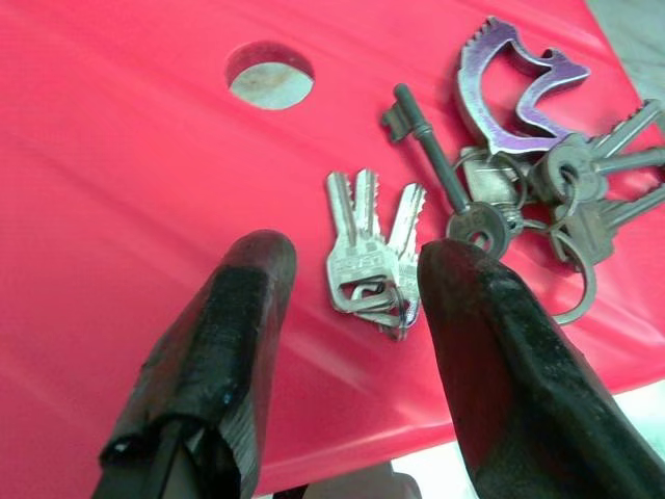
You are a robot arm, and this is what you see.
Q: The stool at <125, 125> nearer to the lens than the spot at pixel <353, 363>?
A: nope
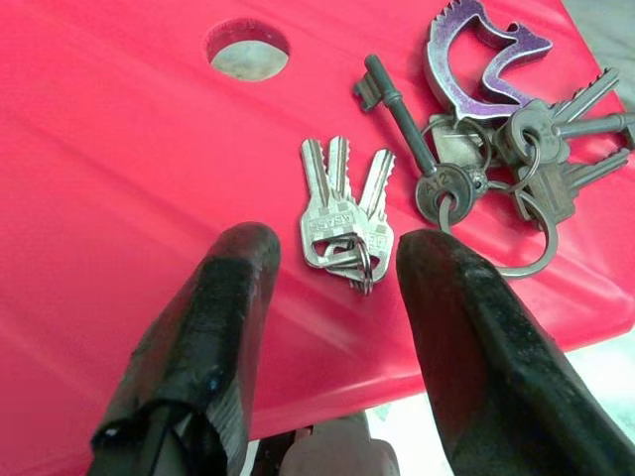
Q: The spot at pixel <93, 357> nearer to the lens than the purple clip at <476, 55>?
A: yep
